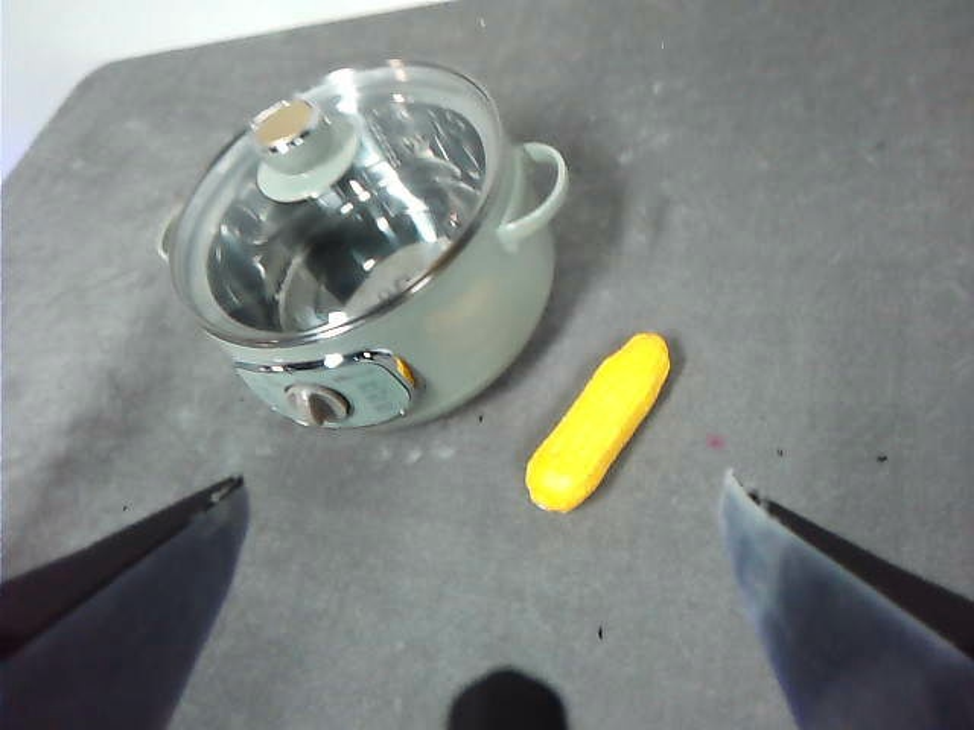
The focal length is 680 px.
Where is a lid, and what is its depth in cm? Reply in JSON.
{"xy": [299, 244], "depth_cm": 52.6}
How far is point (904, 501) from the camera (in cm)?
37.2
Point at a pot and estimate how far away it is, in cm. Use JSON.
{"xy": [359, 250], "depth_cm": 55.2}
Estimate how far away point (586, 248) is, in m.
0.532
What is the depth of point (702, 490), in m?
0.409
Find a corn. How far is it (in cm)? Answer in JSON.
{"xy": [576, 455], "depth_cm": 40.5}
